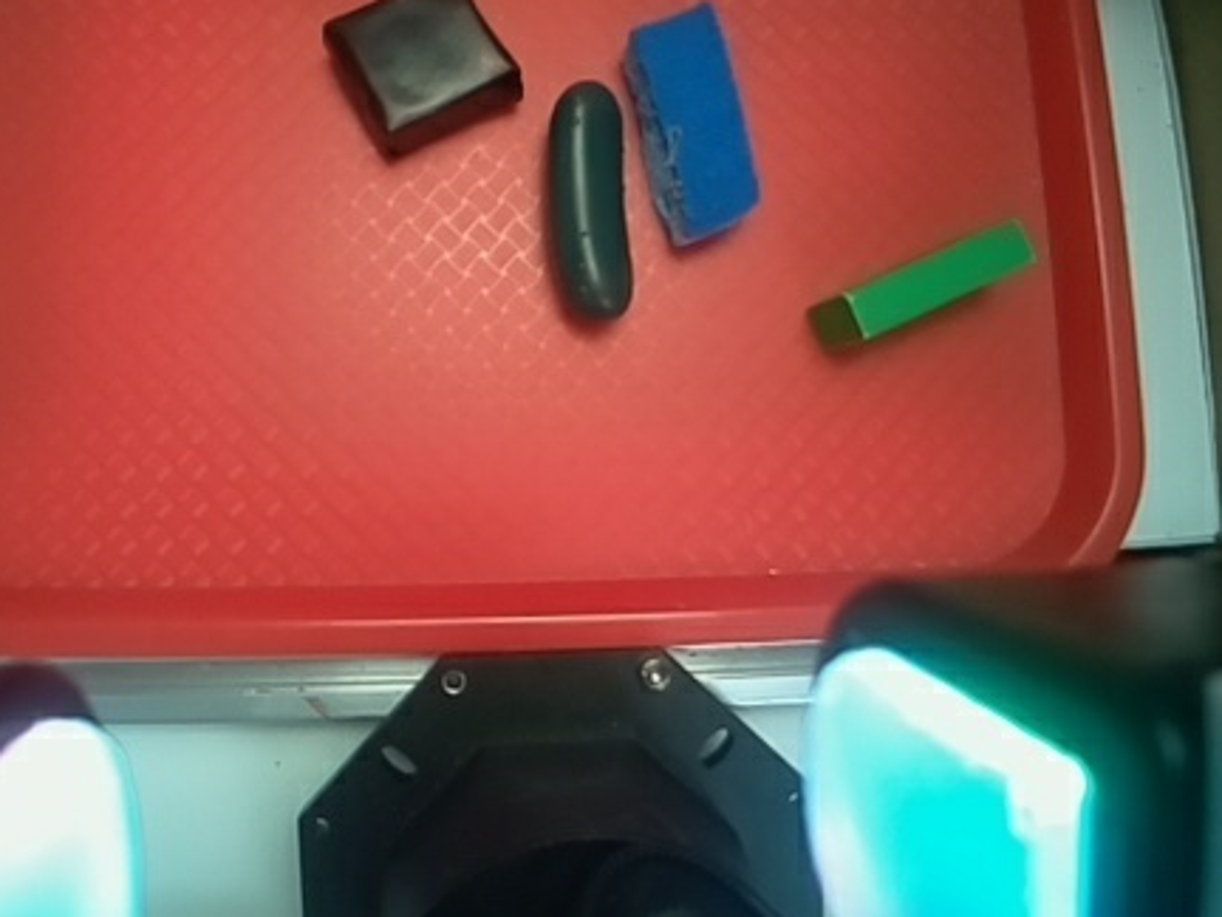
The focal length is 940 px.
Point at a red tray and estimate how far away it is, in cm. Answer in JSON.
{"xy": [131, 434], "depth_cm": 29.2}
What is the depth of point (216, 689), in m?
0.289
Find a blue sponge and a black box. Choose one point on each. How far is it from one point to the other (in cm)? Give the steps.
Blue sponge: pixel (694, 125), depth ≈ 28.6 cm
Black box: pixel (420, 55), depth ≈ 28.9 cm
Difference in the image plane ≈ 8.8 cm
Depth difference = 28.9 − 28.6 = 0.3 cm
Straight-line distance = √(difference in the image plane² + depth difference²) = √(8.8² + 0.3²) = 8.8 cm
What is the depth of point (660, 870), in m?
0.201
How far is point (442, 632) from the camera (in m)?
0.278
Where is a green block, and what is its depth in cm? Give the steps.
Location: (920, 290)
Opposite edges: (819, 336), (1029, 237)
Apparent span = √((1029 − 819)² + (336 − 237)²) = 232 px
True span ≈ 7.0 cm
Distance = focal length × true span ÷ apparent span = 940 × 7.0 ÷ 232 = 28.4 cm
